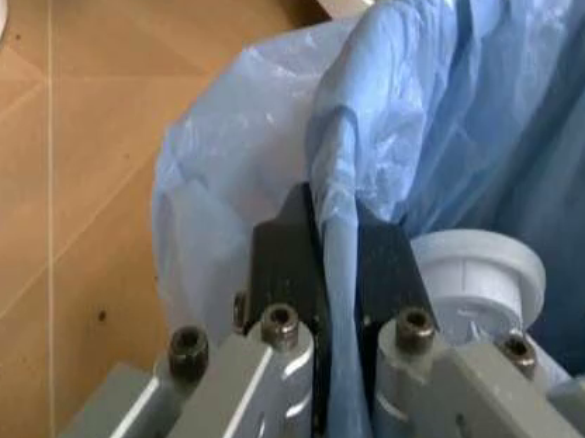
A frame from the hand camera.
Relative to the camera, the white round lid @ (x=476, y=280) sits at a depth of 0.203 meters.
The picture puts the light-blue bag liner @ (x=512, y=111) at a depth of 0.172 meters.
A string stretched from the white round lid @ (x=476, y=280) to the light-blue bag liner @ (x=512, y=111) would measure 0.060 meters.
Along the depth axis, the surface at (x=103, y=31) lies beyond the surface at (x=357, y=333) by 0.503 meters.
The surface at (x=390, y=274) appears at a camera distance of 0.098 meters.
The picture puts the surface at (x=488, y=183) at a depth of 0.200 meters.
